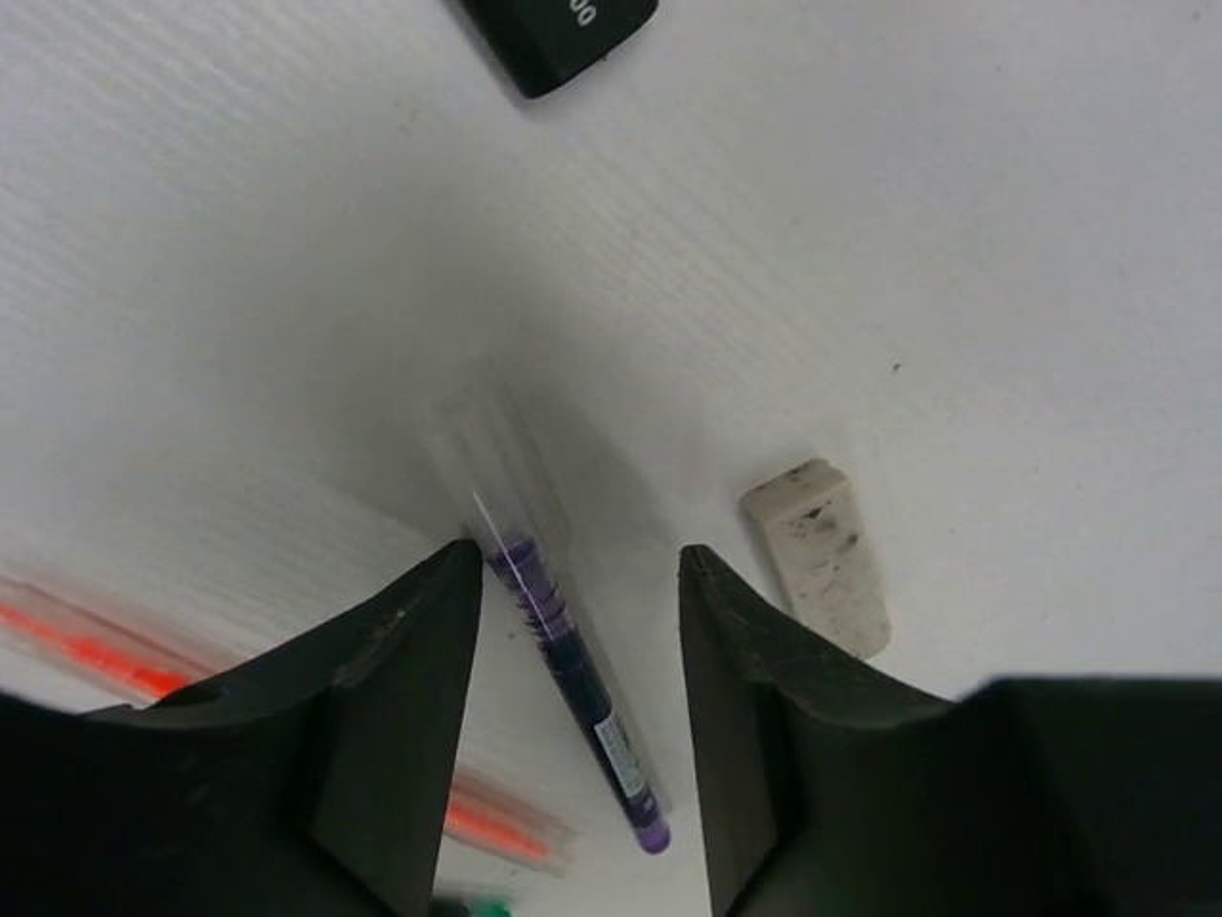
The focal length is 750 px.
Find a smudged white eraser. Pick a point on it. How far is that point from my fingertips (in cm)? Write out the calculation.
Where the fingertips would meet: at (575, 555), depth ≈ 14.9 cm
Smudged white eraser: at (821, 554), depth ≈ 16.0 cm
Forward = object depth − fingertip depth = 16.0 − 14.9 = 1.1 cm
Right of the fingertips ≈ 5.2 cm
Down from the fingertips ≈ 0.1 cm
Distance = √(forward² + right² + down²) = √(1.1² + 5.2² + 0.1²) = 5.3 cm
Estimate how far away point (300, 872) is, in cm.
6.9
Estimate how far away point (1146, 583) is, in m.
0.214
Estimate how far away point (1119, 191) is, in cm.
14.8
